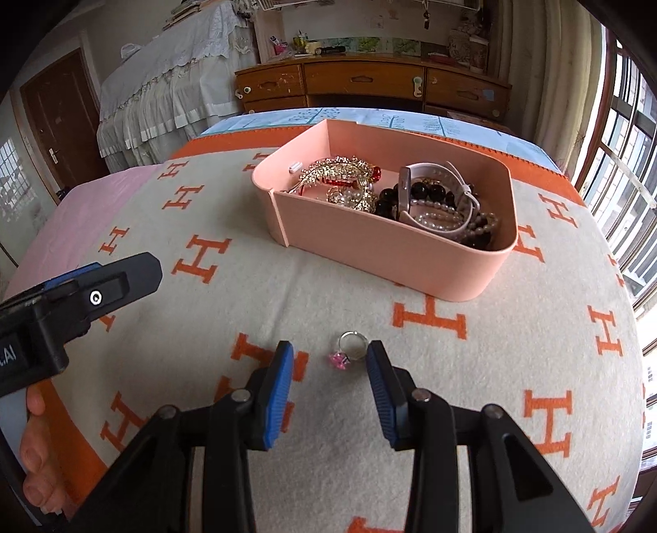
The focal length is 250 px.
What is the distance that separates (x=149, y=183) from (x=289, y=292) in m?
0.329

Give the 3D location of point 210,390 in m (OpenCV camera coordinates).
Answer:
(-0.068, 0.062, 0.121)

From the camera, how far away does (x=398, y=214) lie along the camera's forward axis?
0.156 meters

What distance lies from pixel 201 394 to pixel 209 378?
1.1cm

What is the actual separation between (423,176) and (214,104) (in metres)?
1.247

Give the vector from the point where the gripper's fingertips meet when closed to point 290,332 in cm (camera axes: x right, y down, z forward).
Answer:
(-2.3, -0.8, 1.0)

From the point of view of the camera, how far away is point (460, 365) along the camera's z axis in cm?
11.8

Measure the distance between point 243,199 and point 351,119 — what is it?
234 millimetres

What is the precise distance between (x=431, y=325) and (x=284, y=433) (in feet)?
0.324

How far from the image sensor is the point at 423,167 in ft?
0.551

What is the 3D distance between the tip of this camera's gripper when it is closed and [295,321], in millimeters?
29

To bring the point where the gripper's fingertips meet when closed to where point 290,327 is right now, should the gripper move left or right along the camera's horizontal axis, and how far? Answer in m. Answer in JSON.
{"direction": "left", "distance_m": 0.023}

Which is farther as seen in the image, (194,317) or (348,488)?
(194,317)

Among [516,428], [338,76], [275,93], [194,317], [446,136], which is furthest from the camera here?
[275,93]

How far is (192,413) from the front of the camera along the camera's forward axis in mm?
70

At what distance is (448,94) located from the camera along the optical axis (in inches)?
26.55

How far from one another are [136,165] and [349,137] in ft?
6.130

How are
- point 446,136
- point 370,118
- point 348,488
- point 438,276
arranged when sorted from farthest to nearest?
1. point 370,118
2. point 446,136
3. point 438,276
4. point 348,488

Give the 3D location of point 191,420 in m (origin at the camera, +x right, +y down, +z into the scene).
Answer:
(-0.047, 0.047, 0.067)

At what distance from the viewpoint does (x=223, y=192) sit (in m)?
0.234

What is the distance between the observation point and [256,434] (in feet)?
0.209

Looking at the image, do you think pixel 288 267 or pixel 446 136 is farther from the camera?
pixel 446 136

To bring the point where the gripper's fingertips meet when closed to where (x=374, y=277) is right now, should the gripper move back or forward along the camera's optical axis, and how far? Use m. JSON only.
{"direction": "forward", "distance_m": 0.027}

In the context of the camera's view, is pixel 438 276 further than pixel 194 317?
No

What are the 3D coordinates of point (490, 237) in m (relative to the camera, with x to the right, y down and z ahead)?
(0.111, -0.031, 0.146)

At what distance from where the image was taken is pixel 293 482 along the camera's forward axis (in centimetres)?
9.2

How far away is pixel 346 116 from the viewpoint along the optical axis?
13.47 inches
